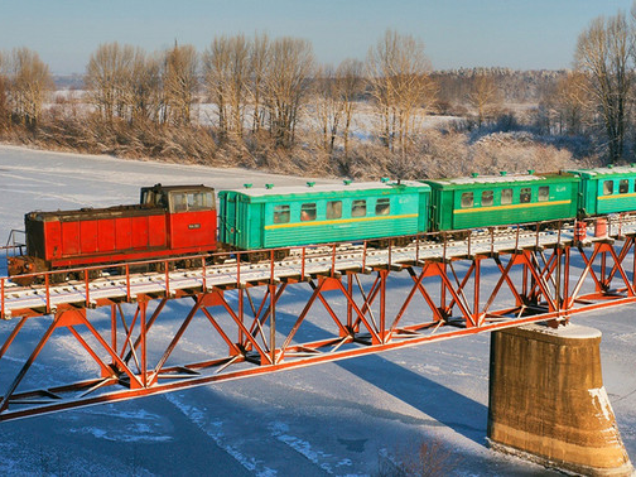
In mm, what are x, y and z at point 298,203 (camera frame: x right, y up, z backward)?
(-683, 1213, -30380)

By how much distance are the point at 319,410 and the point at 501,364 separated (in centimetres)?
732

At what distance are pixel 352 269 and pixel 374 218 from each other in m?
5.47

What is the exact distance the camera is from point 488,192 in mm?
36704

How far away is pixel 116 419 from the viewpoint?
33351 millimetres

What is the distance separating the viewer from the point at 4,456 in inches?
1192

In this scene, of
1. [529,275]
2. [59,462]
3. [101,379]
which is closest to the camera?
[101,379]

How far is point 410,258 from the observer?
2955 cm

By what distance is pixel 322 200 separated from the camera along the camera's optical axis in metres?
30.9

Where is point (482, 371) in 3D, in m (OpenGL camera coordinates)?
(7.34, -5.94, -38.58)

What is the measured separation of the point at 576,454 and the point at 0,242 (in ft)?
134

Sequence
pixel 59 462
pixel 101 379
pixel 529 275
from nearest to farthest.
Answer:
1. pixel 101 379
2. pixel 59 462
3. pixel 529 275

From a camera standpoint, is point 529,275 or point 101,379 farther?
point 529,275

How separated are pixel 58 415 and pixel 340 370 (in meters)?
12.1

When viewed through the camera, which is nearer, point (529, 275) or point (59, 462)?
point (59, 462)

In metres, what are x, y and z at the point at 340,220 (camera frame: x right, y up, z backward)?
(0.81, 0.67, -31.63)

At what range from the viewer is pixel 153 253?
27.9 m

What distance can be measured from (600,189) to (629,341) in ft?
25.6

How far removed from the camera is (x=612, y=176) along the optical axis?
40.8 meters

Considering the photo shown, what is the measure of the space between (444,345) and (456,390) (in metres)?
5.91

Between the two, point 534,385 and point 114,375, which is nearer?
point 114,375

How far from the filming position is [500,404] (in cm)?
3243

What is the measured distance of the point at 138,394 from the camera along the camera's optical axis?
22945mm
